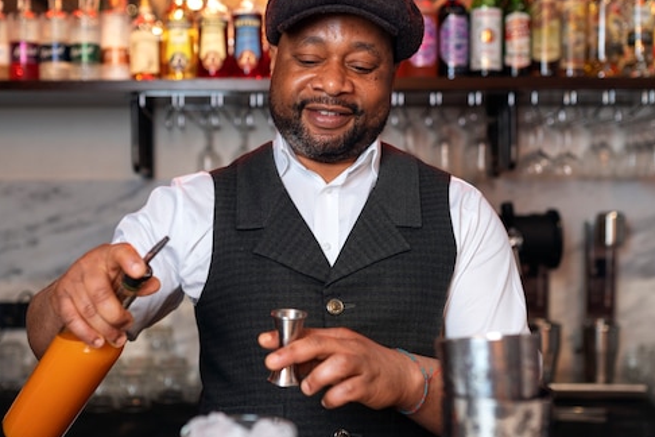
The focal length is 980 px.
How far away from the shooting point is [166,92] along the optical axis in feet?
8.45

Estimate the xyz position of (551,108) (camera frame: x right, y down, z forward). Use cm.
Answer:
(67, -33, 293)

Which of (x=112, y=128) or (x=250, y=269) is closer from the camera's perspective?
(x=250, y=269)

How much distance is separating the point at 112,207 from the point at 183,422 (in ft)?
2.59

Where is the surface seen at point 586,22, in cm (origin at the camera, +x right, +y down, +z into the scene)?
(72, -54, 272)

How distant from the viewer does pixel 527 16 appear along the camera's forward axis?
8.74 ft

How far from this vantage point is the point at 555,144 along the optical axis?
299 cm

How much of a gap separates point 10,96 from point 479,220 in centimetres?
157

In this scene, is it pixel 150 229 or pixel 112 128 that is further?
pixel 112 128

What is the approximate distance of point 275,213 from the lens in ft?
5.29

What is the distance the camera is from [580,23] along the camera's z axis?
106 inches

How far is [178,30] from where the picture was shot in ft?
8.67

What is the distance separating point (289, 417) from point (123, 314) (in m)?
0.50

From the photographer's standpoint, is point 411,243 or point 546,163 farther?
point 546,163

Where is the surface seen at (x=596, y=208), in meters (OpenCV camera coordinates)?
(0.83, -0.03, 3.01)

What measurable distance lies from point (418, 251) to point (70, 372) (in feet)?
2.15

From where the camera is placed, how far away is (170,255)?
1.64 metres

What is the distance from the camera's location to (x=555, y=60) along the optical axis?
2.70 m

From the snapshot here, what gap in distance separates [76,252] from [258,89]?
0.85m

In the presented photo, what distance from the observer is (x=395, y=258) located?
1596 millimetres

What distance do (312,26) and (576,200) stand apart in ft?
5.38
